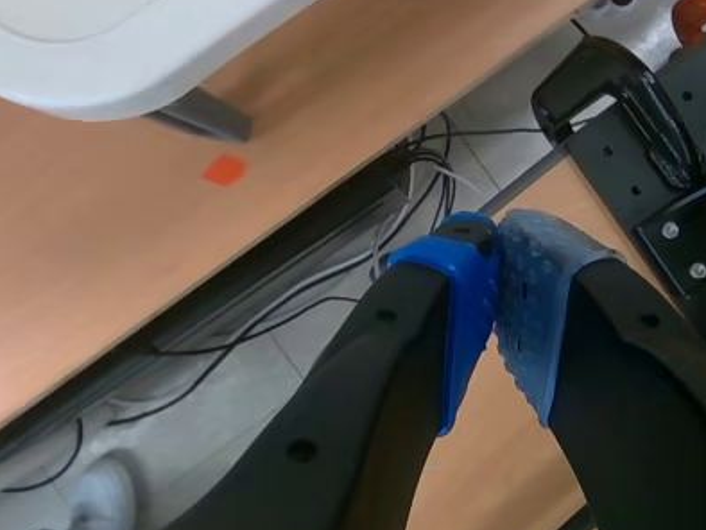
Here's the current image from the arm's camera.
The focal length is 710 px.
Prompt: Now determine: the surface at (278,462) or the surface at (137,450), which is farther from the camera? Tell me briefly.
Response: The surface at (137,450).

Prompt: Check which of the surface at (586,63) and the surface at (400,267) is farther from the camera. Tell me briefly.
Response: Looks like the surface at (586,63).

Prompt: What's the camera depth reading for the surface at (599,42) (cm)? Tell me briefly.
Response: Roughly 40.6 cm from the viewpoint.

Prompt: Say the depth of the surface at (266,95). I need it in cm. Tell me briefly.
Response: Looks like 46.5 cm.

